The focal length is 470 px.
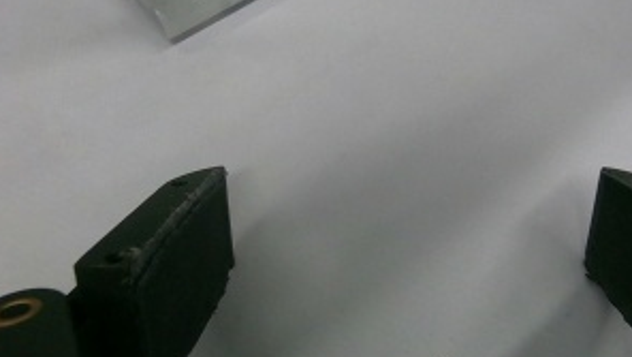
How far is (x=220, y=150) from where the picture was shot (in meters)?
0.127

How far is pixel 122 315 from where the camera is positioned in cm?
6.3

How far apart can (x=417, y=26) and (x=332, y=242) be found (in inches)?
2.85

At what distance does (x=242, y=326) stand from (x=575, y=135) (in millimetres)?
97

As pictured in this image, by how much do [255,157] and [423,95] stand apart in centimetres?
5.0

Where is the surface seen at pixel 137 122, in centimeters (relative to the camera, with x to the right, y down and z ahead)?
(-4.8, -1.5, 13.4)

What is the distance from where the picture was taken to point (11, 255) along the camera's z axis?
12.1 cm

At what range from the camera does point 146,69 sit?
0.141 m

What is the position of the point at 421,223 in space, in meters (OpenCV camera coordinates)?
(0.026, 0.011, 0.112)

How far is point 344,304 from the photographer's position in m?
0.106

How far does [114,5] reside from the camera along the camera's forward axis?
15.4cm

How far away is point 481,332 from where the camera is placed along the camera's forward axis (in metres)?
0.100

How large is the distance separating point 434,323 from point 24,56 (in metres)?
0.141

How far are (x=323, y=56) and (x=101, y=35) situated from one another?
7.0cm

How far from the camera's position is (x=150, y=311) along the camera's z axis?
0.065 m

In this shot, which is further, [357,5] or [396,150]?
[357,5]

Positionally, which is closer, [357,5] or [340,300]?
[340,300]

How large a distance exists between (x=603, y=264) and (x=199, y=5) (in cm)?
12.4

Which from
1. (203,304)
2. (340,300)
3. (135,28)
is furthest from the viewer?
(135,28)

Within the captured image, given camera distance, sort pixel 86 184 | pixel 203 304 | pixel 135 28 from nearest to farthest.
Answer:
pixel 203 304 → pixel 86 184 → pixel 135 28

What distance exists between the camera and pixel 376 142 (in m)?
0.123

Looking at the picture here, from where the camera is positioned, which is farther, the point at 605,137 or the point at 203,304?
the point at 605,137

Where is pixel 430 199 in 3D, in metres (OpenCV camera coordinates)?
(0.029, 0.005, 0.114)
